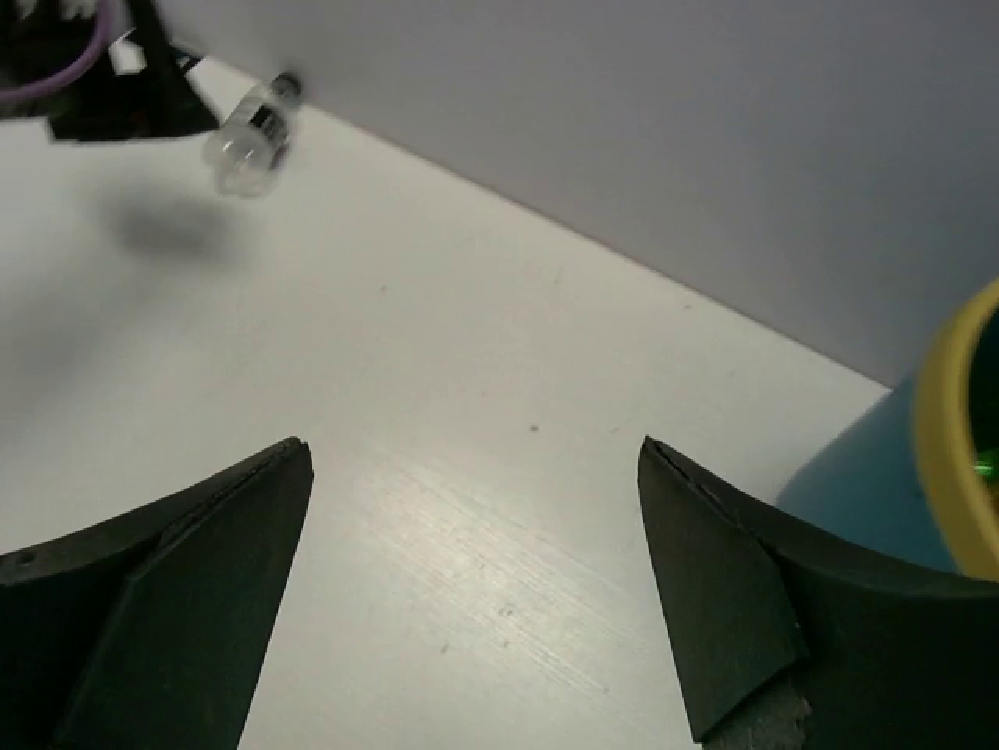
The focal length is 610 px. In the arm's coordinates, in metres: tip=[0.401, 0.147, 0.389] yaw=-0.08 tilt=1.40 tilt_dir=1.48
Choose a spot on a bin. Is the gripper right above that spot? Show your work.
Bin: pixel (884, 477)
Spot straight below the gripper: (472, 642)
Offset right in the image ≈ 0.211 m
Offset up in the image ≈ 0.055 m
Image right, in the arm's axes = (cos(yaw), sin(yaw)) = (cos(-0.08), sin(-0.08)) = (0.997, -0.080)
Image up, in the arm's axes = (-sin(yaw), cos(yaw)) = (0.080, 0.997)
Move = offset right * image right + offset up * image up = 0.211 * (0.997, -0.080) + 0.055 * (0.080, 0.997) = (0.215, 0.038) m
Goal = tip + move = (0.401, 0.147) + (0.215, 0.038) = (0.616, 0.185) m
Distance to move = sqrt(0.215^2 + 0.038^2) = 0.218 m
Lined up (within 0.02 m)? 0.218 >= 0.02, so no
